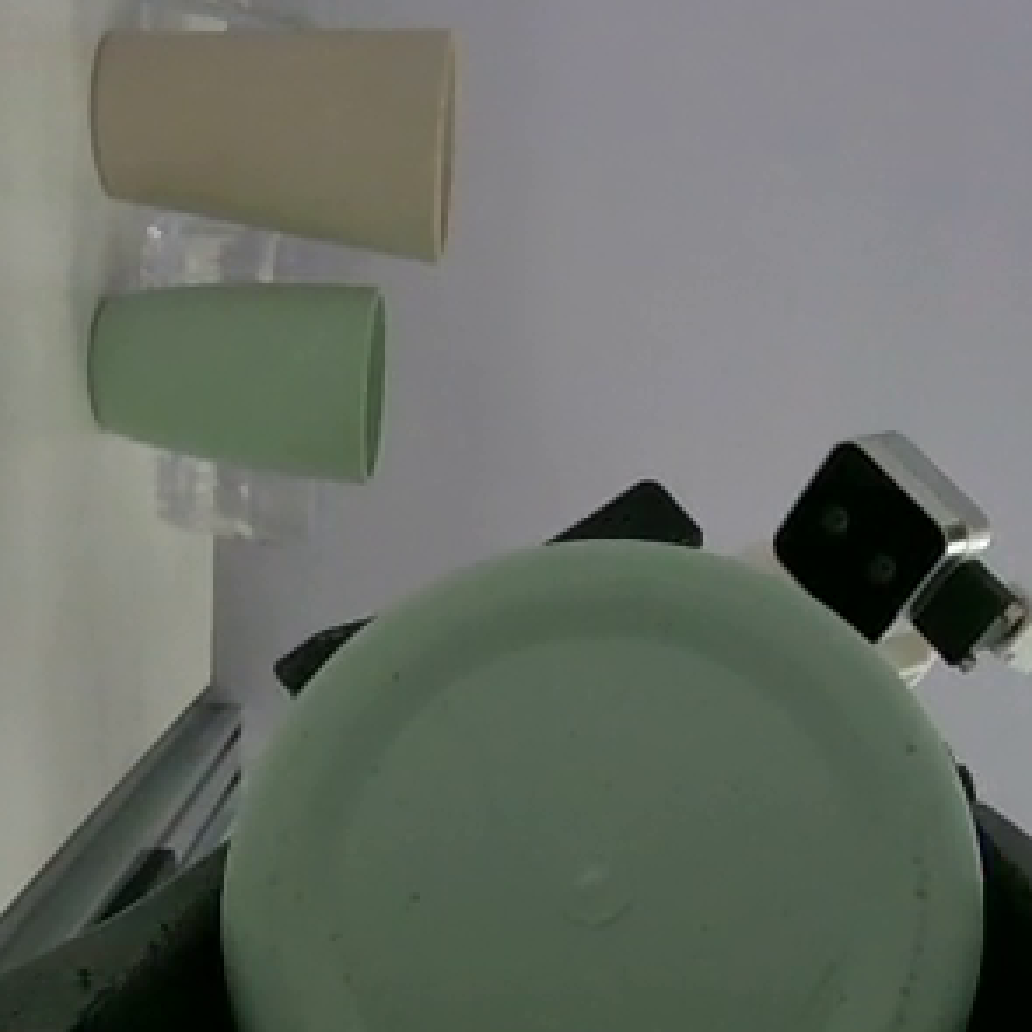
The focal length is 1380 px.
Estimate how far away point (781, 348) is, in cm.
83.7
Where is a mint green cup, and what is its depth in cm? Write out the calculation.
Pixel: (239, 376)
Endpoints: (236, 288), (236, 463)
Apparent size = 463 - 288 = 175 px
Physical size: about 6.6 cm
Depth = focal length * physical size / apparent size = 1380 * 6.6 / 175 = 52.0 cm
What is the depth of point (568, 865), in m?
0.105
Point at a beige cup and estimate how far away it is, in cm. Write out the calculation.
Pixel: (316, 134)
Endpoints: (96, 146), (449, 146)
Apparent size = 449 - 96 = 353 px
Physical size: about 13.2 cm
Depth = focal length * physical size / apparent size = 1380 * 13.2 / 353 = 51.6 cm
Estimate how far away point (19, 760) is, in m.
0.472
